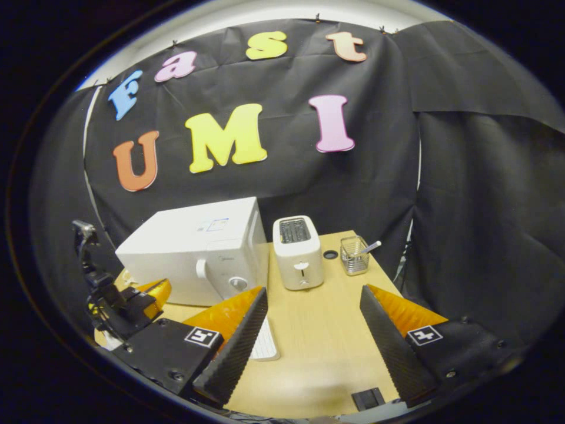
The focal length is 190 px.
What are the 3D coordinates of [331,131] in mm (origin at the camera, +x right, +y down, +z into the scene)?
(201, -406, 728)

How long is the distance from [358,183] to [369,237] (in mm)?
342

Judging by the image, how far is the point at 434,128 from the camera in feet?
1.74

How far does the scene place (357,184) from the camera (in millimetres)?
817

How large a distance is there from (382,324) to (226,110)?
91.8 cm

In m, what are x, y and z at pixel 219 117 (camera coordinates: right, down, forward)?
(-0.301, -0.481, 0.712)

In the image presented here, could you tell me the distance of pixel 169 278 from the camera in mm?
409

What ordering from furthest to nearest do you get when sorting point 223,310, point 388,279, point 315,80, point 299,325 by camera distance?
1. point 315,80
2. point 388,279
3. point 299,325
4. point 223,310

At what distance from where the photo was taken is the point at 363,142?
0.74m

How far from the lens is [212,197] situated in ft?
2.70

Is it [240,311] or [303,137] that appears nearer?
[240,311]

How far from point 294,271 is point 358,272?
0.22 metres

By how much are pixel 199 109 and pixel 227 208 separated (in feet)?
1.87

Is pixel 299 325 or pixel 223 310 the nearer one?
pixel 223 310

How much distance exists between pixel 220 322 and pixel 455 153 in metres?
0.87

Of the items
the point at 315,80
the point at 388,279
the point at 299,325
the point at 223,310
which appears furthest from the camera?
the point at 315,80

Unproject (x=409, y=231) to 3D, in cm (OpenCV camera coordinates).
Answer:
(75.2, 13.1, 92.1)

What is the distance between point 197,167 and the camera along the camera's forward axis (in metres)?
0.77

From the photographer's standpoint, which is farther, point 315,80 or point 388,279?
point 315,80

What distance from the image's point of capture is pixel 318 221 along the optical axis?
87.9 cm

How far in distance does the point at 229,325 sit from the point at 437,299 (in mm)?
1108

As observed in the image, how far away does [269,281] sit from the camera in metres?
0.57

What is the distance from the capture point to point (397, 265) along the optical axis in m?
1.04
